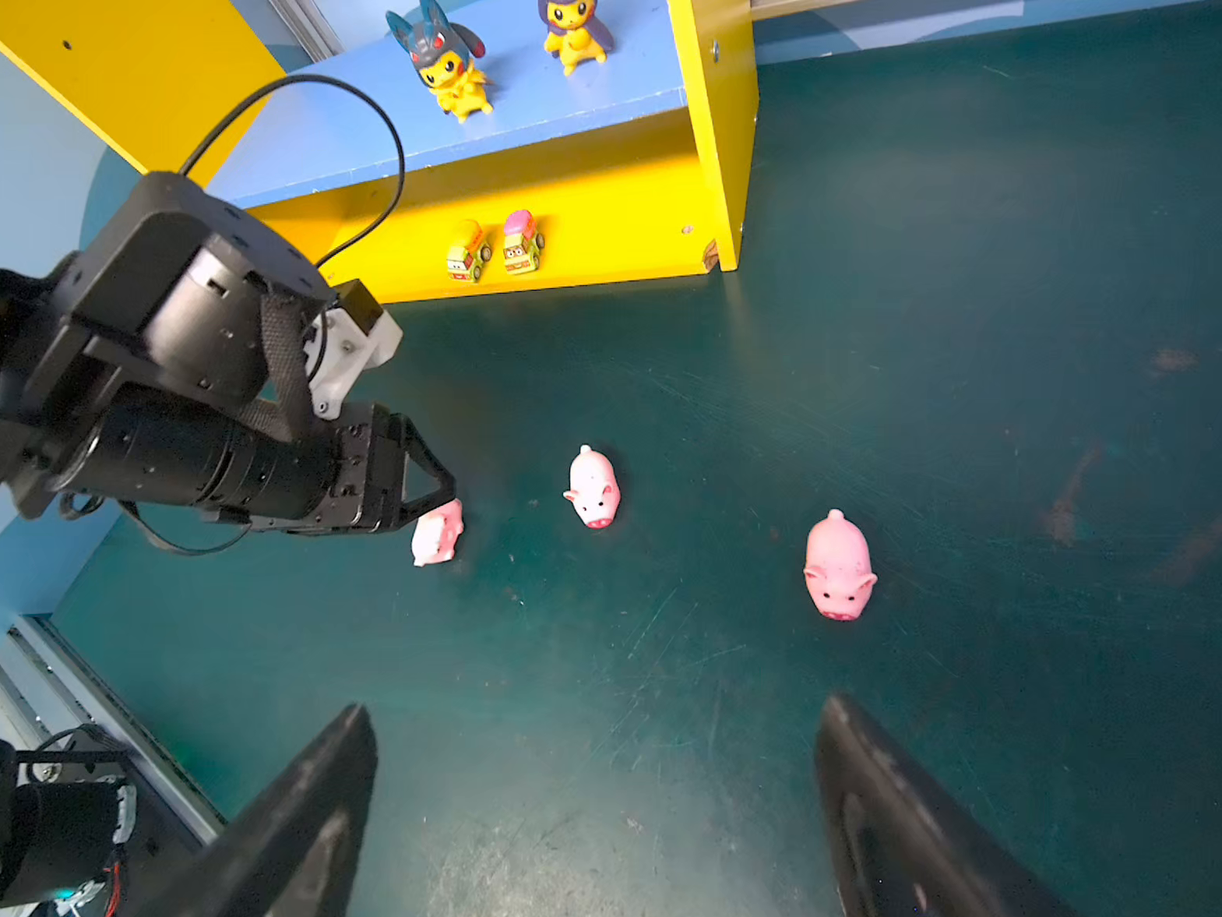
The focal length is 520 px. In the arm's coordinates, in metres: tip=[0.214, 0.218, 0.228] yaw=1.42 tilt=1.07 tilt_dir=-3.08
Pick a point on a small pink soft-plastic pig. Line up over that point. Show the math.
Small pink soft-plastic pig: at (839, 573)
Where the gripper would land: (738, 778)
Error right in the image: about 0.067 m
Error up in the image: about 0.084 m
Image right, in the arm's axes = (cos(yaw), sin(yaw)) = (cos(1.42), sin(1.42)) = (0.150, 0.989)
Image up, in the arm's axes = (-sin(yaw), cos(yaw)) = (-0.989, 0.150)
Move = error right * image right + error up * image up = 0.067 * (0.150, 0.989) + 0.084 * (-0.989, 0.150) = (-0.073, 0.079) m
Goal = tip + move = (0.214, 0.218) + (-0.073, 0.079) = (0.141, 0.297) m
Length of the move = sqrt((-0.073)^2 + 0.079^2) = 0.108 m
Lined up before the move (within 0.02 m)? 0.108 >= 0.02, so no
